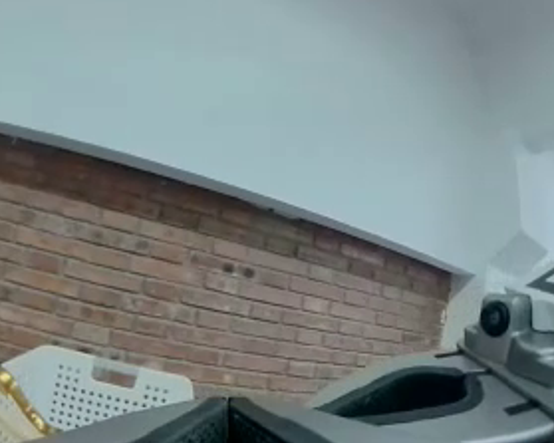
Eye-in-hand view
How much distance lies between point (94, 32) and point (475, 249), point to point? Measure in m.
Approx. 1.760 metres.

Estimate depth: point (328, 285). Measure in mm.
Approx. 1110 millimetres.

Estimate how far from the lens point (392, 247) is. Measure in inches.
Approx. 45.5 inches.

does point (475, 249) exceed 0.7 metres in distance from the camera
Yep.

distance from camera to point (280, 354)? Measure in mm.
Approx. 985 millimetres.

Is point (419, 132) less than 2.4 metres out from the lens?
Yep.

